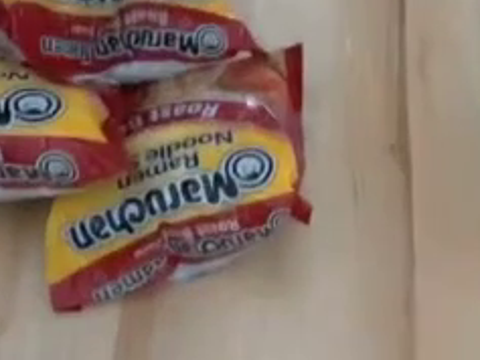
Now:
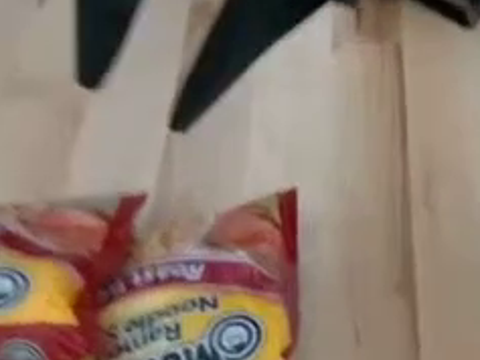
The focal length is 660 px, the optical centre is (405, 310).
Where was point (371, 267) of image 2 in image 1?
[368, 129]
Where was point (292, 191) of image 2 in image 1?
[298, 47]
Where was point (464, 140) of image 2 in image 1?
[459, 17]
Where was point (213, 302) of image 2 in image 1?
[228, 136]
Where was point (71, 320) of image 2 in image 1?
[103, 139]
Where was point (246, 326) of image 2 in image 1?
[258, 157]
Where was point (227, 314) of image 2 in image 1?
[241, 147]
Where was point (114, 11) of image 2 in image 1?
moved
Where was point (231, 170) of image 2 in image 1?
hidden
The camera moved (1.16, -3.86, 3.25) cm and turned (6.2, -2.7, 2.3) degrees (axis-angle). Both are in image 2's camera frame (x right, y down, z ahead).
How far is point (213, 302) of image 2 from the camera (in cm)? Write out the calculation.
In image 1: (228, 136)
Lens distortion: small
With the camera's turn undone = (228, 136) rotated by (-6.2, 2.7, -2.3) degrees = (259, 218)
Disparity in y = 218 - 302 = -84 px
Pixels from centre = 218 - 310 = -92 px
Depth = (focal length * move down - pixels from centre * move ahead) / disparity = (660 * (-3.86) - (-92) * 3.25) / (-84) = (-2547.6 - (-299)) / (-84) = -2248.6 / (-84) = 26.8 cm
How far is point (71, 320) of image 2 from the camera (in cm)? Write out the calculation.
In image 1: (103, 139)
Lens distortion: small
With the camera's turn undone = (103, 139) rotated by (-6.2, 2.7, -2.3) degrees = (141, 227)
Disparity in y = 227 - 320 = -93 px
Pixels from centre = 227 - 310 = -83 px
Depth = (focal length * move down - pixels from centre * move ahead) / disparity = (660 * (-3.86) - (-83) * 3.25) / (-93) = (-2547.6 - (-269.75)) / (-93) = -2277.85 / (-93) = 24.5 cm
